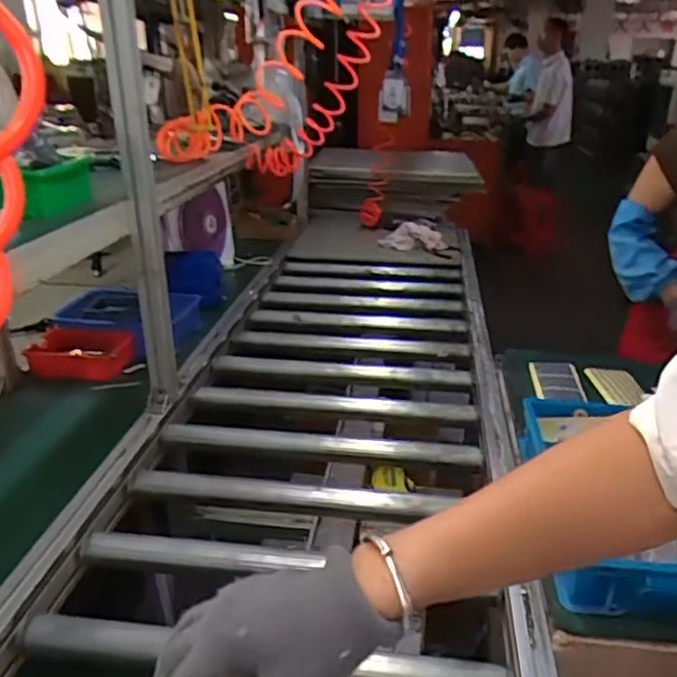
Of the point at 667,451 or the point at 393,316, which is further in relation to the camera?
the point at 393,316

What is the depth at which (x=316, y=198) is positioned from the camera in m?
2.437

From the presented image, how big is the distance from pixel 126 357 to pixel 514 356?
2.804 feet

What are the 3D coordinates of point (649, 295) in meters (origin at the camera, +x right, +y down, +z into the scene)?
(0.712, -0.099, 1.413)

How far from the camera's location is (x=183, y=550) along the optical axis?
874 mm

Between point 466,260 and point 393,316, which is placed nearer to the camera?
point 393,316

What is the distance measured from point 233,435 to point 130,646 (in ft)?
1.469

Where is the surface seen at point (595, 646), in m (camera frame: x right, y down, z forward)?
(0.292, 0.350, 0.700)

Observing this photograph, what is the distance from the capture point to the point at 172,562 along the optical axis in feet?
2.882

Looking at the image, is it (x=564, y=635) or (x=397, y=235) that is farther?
(x=397, y=235)

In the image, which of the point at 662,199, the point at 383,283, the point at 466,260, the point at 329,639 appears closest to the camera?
the point at 329,639

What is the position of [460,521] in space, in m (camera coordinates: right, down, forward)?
(0.073, 0.109, 0.369)

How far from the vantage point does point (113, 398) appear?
1.262 meters

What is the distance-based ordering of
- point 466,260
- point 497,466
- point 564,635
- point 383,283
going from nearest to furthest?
point 564,635 → point 497,466 → point 383,283 → point 466,260

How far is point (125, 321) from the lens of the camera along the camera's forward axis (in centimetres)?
138.1

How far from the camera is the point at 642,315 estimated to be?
143.9 cm

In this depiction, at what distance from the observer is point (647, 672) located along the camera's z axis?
2.282ft

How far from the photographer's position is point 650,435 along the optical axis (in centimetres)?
38.0

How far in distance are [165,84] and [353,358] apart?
3.820 ft

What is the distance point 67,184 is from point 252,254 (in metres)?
1.150

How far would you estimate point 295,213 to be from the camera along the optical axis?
241.5 centimetres

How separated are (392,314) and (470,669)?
3.496ft

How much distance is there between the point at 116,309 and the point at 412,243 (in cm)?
109.5
